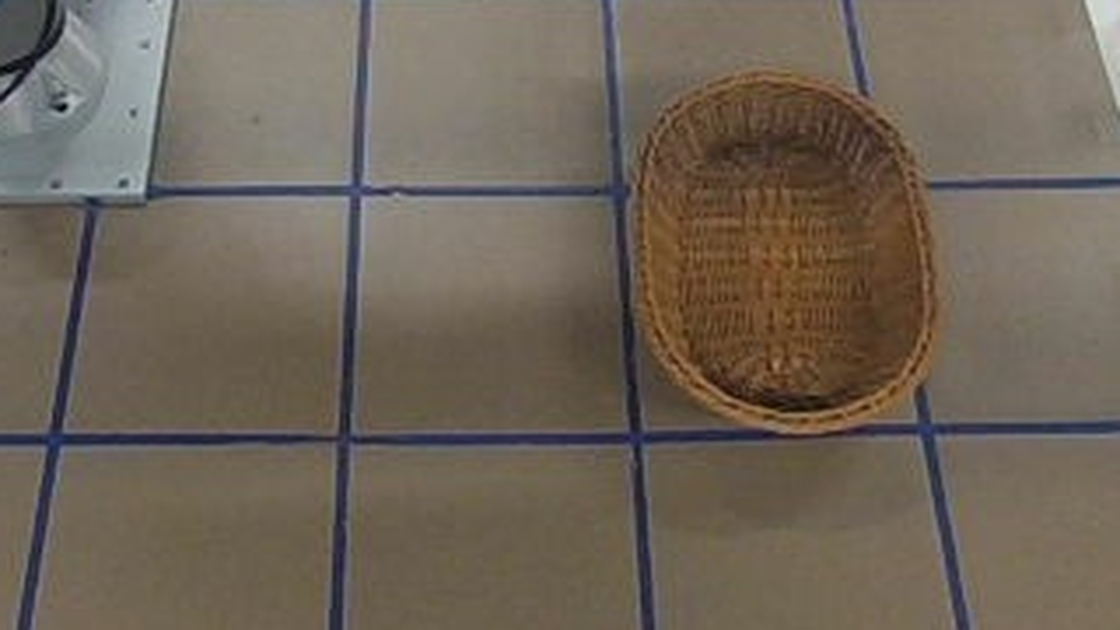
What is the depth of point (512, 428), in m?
1.06
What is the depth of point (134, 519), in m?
1.03
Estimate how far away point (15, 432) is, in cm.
106.5
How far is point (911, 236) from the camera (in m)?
1.08
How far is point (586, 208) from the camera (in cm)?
116.9
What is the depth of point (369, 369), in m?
1.09
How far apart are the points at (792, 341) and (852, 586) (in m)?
0.20
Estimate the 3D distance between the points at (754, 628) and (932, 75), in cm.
56.9
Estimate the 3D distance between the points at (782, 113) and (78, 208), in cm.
64.6
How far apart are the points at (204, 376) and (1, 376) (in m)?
0.17
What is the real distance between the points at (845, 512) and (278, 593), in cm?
45.2
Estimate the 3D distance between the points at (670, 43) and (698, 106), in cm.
12.9
